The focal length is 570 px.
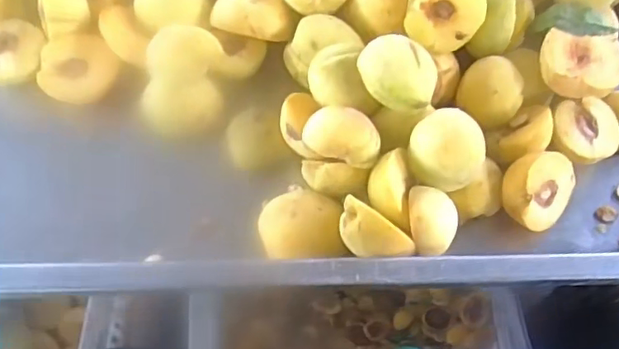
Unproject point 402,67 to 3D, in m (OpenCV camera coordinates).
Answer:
(0.079, -0.087, 0.481)

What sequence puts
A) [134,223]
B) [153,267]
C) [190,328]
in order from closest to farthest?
[153,267], [134,223], [190,328]

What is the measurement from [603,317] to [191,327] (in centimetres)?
44.6

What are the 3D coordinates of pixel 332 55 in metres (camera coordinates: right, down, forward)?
(0.022, -0.099, 0.504)

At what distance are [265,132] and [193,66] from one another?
0.08 m

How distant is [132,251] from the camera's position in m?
0.51

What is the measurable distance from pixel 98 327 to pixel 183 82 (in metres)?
0.29

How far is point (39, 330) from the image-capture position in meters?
0.84

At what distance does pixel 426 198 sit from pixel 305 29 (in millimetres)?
198

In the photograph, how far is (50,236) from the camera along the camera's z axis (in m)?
0.52

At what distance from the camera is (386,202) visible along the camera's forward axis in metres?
0.45

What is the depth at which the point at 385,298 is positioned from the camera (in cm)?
65.1

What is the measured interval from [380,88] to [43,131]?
0.32m

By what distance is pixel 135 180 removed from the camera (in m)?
0.54

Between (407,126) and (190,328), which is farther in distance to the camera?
(190,328)

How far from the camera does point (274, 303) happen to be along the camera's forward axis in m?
0.67

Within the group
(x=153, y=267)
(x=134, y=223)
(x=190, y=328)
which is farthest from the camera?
(x=190, y=328)

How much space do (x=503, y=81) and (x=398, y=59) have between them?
0.336 ft

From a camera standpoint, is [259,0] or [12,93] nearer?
[259,0]

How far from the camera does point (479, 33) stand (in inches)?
21.37

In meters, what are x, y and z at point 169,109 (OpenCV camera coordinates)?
(-0.122, -0.055, 0.541)

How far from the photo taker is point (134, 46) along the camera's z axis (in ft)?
1.88
